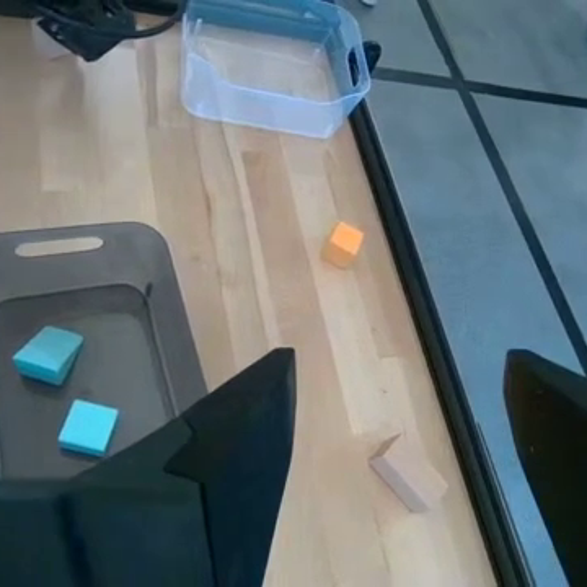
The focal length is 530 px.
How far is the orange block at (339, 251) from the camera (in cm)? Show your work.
Real span ≈ 4.3 cm
Edge pixels: (333, 265), (352, 227)
Span in pixels = √((352 - 333)² + (265 - 227)²) = 42 px
Depth = focal length · real span / span in pixels = 530 · 4.3 / 42 = 54.3 cm
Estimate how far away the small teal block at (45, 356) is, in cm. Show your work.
Real span ≈ 3.9 cm
Edge pixels: (38, 378), (55, 327)
Span in pixels = √((55 - 38)² + (378 - 327)²) = 54 px
Depth = focal length · real span / span in pixels = 530 · 3.9 / 54 = 38.3 cm
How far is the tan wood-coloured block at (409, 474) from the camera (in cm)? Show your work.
Real span ≈ 6.6 cm
Edge pixels: (383, 444), (434, 503)
Span in pixels = √((434 - 383)² + (503 - 444)²) = 78 px
Depth = focal length · real span / span in pixels = 530 · 6.6 / 78 = 44.8 cm
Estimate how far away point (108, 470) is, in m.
0.062
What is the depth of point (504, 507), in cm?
48.7
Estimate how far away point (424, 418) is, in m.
0.510
